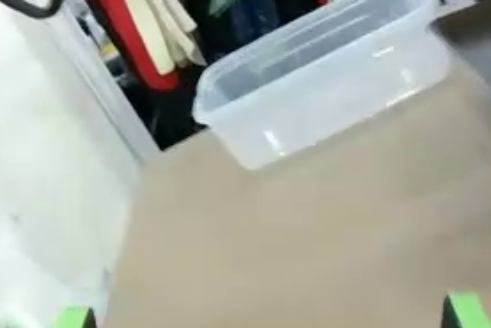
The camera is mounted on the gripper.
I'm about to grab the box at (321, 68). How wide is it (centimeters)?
roughly 29.0 centimeters
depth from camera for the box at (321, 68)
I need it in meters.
roughly 0.724 meters
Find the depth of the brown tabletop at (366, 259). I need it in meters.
roughly 0.552 meters
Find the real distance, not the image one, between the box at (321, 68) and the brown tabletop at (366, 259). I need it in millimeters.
roughly 254 millimeters
